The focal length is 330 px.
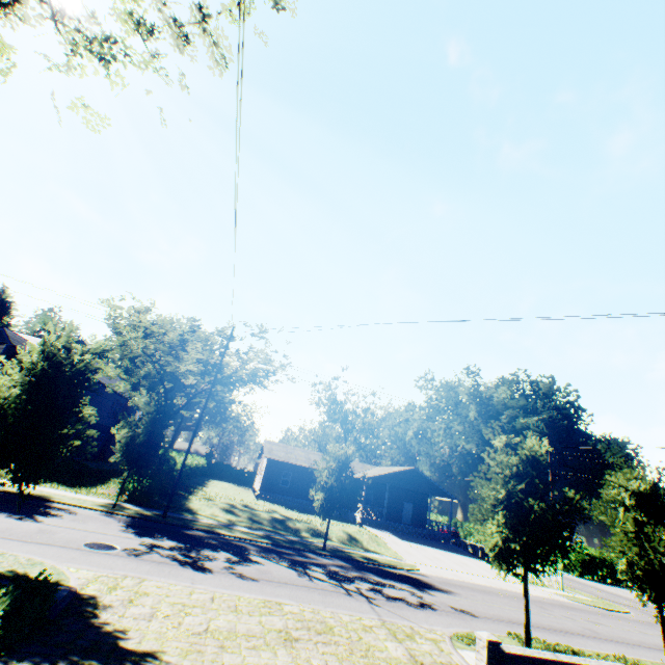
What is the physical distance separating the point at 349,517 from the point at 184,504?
18937mm

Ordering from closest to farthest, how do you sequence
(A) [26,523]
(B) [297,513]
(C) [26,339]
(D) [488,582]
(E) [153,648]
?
(E) [153,648] → (A) [26,523] → (D) [488,582] → (B) [297,513] → (C) [26,339]

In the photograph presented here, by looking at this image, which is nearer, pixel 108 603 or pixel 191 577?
pixel 108 603

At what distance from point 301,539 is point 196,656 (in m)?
17.0

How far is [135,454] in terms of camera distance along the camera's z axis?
759 inches

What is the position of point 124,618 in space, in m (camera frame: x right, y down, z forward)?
(-4.60, 6.32, 7.34)

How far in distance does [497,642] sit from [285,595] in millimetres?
6375

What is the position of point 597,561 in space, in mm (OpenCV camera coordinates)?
(33809, 29177, 42344)

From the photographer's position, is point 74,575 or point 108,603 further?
point 74,575

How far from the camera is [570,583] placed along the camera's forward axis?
31984 mm

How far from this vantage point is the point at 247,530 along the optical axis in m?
20.6

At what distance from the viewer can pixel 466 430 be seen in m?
76.8

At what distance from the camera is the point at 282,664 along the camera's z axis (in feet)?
22.3

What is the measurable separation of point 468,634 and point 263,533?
1341 cm

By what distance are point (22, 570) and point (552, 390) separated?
9332cm

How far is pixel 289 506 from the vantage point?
119 feet

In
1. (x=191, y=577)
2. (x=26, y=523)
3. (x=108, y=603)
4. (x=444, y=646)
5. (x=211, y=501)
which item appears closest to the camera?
(x=108, y=603)

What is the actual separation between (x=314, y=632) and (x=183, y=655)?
12.5 feet

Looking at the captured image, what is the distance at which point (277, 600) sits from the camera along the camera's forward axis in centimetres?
1047

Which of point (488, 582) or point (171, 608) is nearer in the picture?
point (171, 608)

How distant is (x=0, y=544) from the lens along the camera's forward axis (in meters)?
9.94

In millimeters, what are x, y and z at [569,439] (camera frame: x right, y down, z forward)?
(48601, 21801, 68062)

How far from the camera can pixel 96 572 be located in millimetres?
9469
